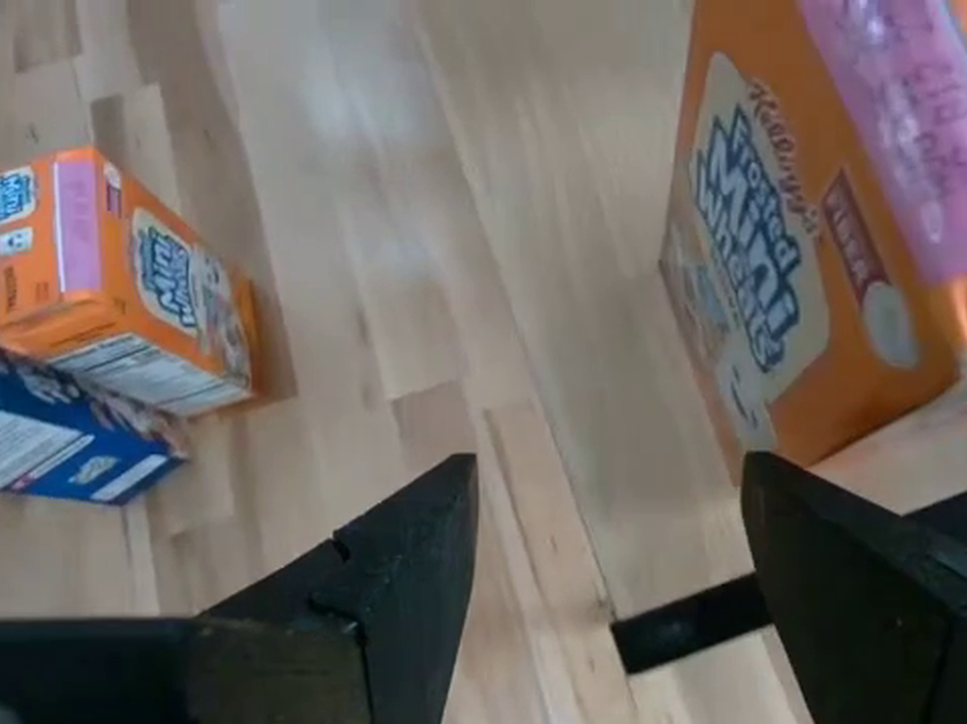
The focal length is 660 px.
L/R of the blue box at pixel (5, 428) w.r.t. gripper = left
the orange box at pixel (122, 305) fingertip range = 21.8 cm
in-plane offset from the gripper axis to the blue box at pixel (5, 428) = 20.9 cm left, 4.8 cm down
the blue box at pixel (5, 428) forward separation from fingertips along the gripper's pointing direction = 11.5 cm
